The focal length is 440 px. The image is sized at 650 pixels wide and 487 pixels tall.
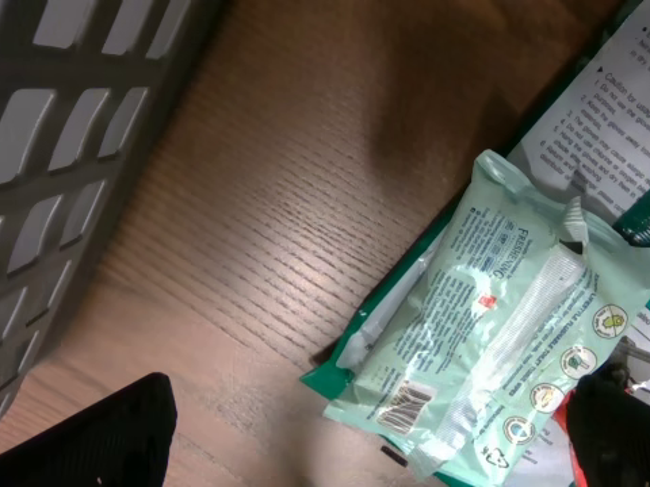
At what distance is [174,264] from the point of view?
0.224m

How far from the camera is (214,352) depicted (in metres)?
0.233

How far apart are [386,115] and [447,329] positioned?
0.091m

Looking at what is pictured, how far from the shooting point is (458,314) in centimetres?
16.3

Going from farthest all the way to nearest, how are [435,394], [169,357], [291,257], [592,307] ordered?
1. [169,357]
2. [291,257]
3. [435,394]
4. [592,307]

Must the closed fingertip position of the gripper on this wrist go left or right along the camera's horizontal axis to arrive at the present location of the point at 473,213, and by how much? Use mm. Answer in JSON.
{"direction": "right", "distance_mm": 45}

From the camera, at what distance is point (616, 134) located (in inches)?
6.05

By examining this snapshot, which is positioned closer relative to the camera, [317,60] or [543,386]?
[543,386]

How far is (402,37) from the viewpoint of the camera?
173 mm

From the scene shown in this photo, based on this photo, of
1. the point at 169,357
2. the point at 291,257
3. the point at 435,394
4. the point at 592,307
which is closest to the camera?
the point at 592,307

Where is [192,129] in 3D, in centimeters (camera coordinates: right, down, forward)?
(-5.9, -5.1, 20.3)

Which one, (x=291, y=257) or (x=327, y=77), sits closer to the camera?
(x=327, y=77)

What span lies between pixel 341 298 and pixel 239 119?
0.093 meters

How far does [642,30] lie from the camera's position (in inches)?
5.70

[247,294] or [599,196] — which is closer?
[599,196]

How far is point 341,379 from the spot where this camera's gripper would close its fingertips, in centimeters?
11.5

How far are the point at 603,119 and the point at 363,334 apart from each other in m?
0.130

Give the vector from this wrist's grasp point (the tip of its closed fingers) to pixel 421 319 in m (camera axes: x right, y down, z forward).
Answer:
(0.029, -0.004, 0.073)

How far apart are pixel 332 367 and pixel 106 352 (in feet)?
0.420

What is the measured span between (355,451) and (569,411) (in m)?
0.161

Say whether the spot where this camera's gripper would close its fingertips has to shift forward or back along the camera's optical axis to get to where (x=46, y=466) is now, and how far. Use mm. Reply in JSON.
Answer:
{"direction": "back", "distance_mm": 29}

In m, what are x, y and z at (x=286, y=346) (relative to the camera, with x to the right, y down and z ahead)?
(-0.019, 0.052, 0.222)

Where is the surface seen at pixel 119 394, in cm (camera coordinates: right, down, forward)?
(-3.8, 2.8, 8.6)

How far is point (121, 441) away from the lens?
0.083 meters

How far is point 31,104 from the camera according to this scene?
106 millimetres

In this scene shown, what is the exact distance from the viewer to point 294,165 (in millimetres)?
197
